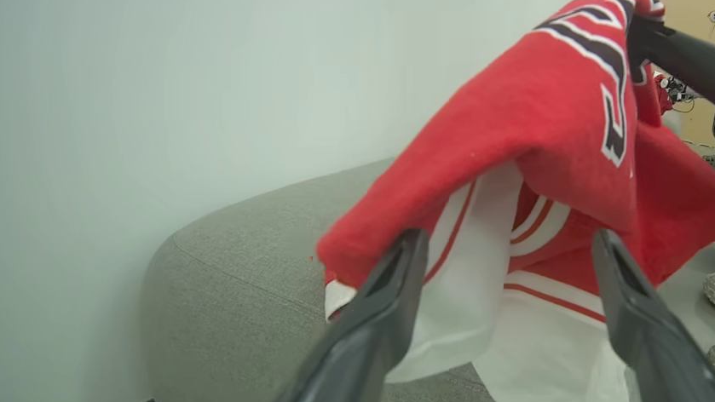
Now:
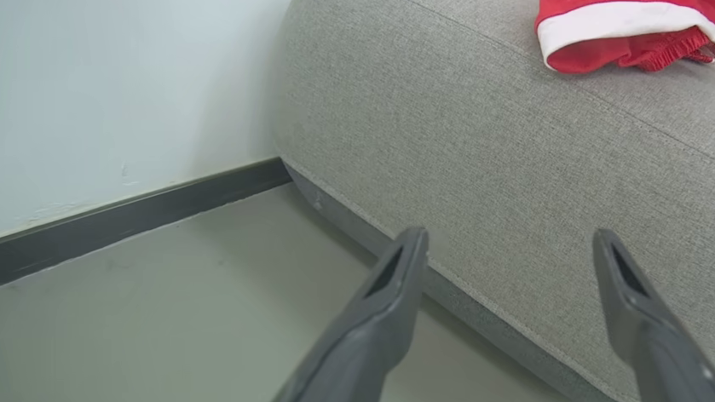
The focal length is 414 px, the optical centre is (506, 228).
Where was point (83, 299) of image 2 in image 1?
out of view
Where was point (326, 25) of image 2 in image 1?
[166, 304]
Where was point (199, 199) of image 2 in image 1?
out of view
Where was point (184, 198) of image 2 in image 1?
out of view
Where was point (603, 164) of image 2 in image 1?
out of view
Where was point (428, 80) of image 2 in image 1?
[248, 345]
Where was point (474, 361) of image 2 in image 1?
out of view
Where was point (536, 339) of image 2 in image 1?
out of view
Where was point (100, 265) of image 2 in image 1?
out of view
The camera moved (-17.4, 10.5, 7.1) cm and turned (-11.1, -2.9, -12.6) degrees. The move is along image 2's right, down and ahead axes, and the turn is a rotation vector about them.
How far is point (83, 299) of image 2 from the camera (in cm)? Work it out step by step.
Same point in image 1: out of view, so can't triangulate
Depth by eye ≈ 37.3 cm
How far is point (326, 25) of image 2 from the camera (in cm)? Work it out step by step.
Same point in image 1: (166, 304)
Lens distortion: too large to triangulate
Depth by eye ≈ 37.2 cm
